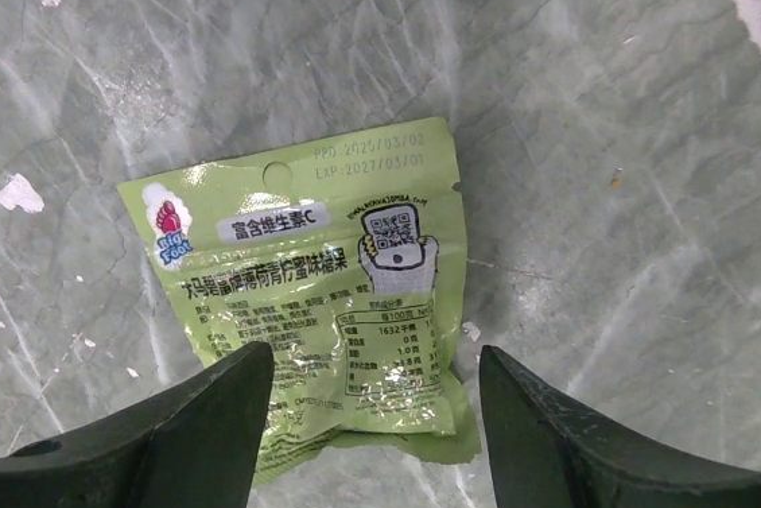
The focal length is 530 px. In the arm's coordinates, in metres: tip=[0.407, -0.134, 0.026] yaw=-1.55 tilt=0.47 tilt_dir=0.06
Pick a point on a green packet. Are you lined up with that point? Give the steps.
Green packet: pixel (321, 249)
Going straight down, the gripper lands at: (400, 359)
Gap right in the picture: about -0.021 m
Gap up in the picture: about 0.029 m
Picture right, in the arm's axes = (cos(yaw), sin(yaw)) = (cos(-1.55), sin(-1.55)) = (0.021, -1.000)
Picture up, in the arm's axes = (-sin(yaw), cos(yaw)) = (1.000, 0.021)
Move = gap right * picture right + gap up * picture up = -0.021 * (0.021, -1.000) + 0.029 * (1.000, 0.021) = (0.029, 0.022) m
Goal = tip + move = (0.407, -0.134) + (0.029, 0.022) = (0.436, -0.112) m
Distance to move = sqrt(0.029^2 + 0.022^2) = 0.036 m
Lined up (within 0.02 m)? 0.036 >= 0.02, so no
